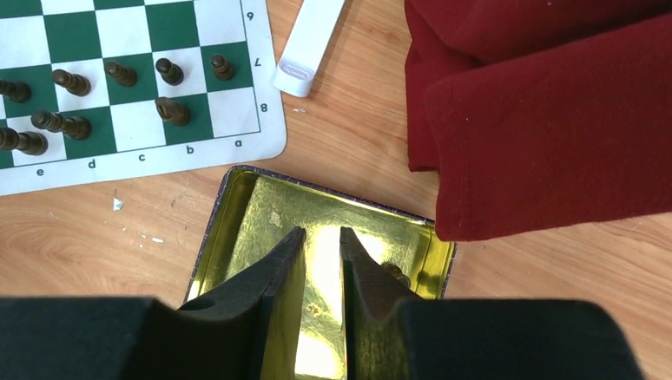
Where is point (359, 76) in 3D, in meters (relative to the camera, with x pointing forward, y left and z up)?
(0.310, -0.020, 0.094)

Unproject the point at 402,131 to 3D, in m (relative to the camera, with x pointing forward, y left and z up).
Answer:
(0.315, -0.056, 0.049)

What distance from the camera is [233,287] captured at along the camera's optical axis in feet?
0.28

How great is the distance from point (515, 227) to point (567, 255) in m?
0.24

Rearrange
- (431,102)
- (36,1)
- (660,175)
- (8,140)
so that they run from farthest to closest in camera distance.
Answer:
(36,1) → (8,140) → (431,102) → (660,175)

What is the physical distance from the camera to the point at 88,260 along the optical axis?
286 mm

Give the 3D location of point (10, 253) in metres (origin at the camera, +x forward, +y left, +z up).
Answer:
(0.280, 0.245, -0.048)

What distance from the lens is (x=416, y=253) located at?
315 millimetres

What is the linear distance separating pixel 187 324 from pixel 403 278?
10.28 inches

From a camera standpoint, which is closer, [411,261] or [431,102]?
[431,102]

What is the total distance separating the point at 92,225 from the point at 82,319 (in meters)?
0.30

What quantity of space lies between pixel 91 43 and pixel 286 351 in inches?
11.71

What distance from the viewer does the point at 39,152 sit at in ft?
0.91

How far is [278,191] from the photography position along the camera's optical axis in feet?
0.99

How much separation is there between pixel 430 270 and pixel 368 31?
20.3cm

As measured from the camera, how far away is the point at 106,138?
28.6 cm

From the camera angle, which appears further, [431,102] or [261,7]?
[261,7]

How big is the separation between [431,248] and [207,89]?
8.74 inches

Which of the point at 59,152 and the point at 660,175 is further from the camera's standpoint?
the point at 59,152

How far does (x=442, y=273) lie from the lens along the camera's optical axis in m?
0.27

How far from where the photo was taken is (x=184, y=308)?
0.07m

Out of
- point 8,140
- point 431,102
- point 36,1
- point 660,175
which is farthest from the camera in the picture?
point 36,1

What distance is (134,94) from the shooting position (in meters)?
0.29
